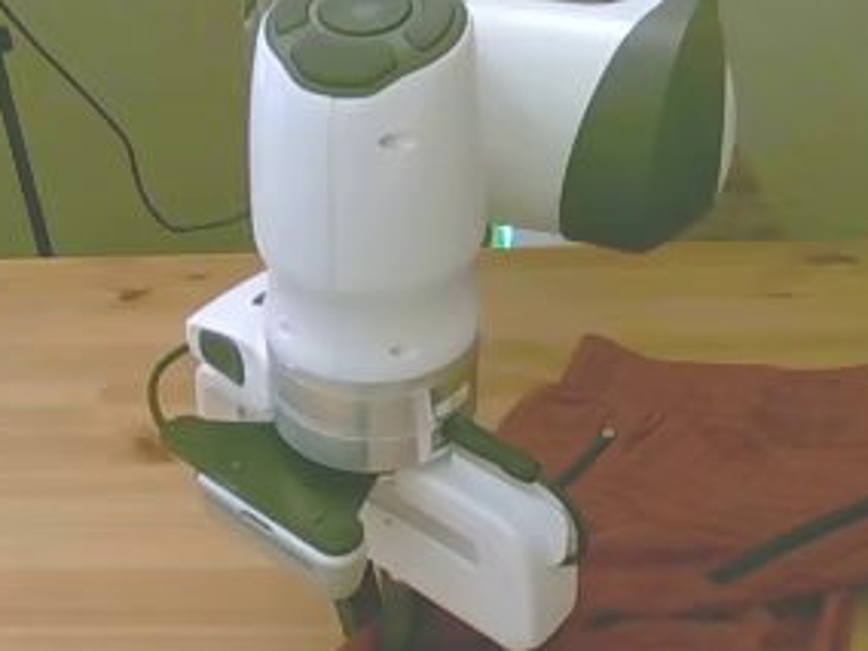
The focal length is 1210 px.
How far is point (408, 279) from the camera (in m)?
0.429
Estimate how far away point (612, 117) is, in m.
0.459
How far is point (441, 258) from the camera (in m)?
0.431
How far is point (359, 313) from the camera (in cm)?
43.9
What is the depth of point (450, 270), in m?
0.439
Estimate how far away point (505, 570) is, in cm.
47.9
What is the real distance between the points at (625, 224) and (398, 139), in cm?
12.3
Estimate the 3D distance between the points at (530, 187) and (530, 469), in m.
0.111
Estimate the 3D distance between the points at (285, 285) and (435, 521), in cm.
12.4
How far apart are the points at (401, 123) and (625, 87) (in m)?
0.108
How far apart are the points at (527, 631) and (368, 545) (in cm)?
8.7
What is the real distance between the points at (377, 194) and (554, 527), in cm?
15.3
